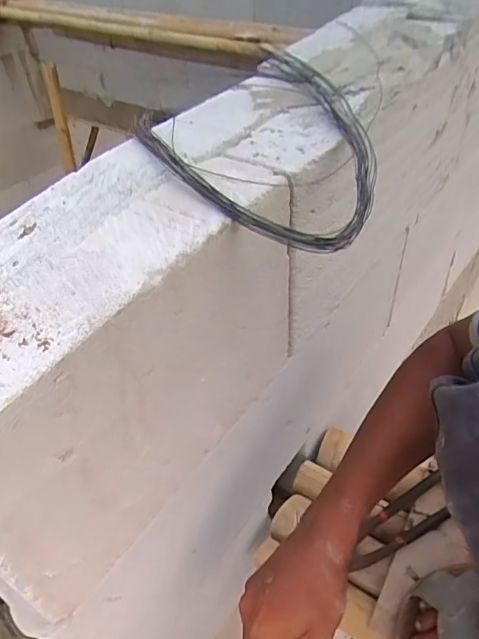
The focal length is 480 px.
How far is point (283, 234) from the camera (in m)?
0.382
